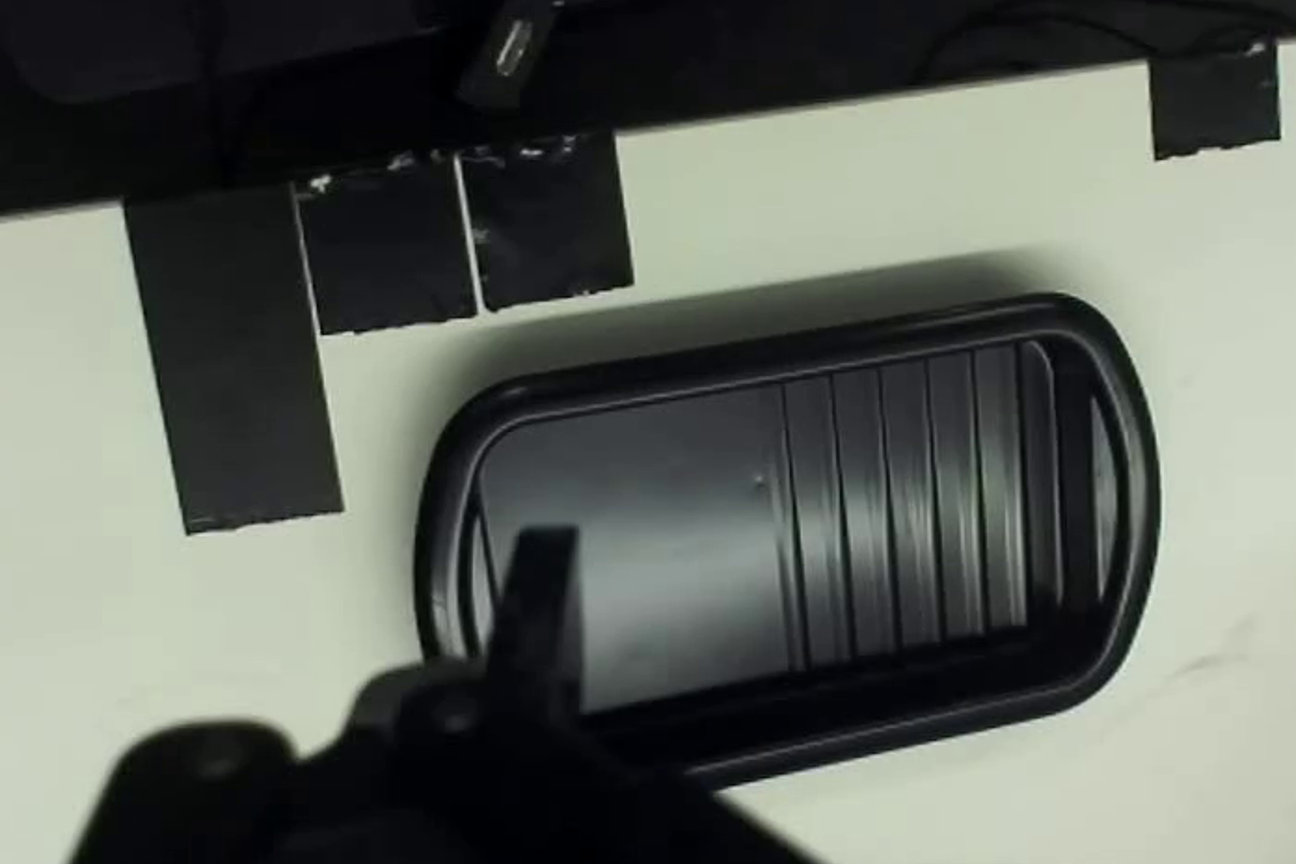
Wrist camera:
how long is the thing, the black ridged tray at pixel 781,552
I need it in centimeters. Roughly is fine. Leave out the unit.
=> 26
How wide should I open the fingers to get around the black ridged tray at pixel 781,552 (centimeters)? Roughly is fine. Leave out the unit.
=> 15
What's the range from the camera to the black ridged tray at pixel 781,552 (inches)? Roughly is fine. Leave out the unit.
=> 19
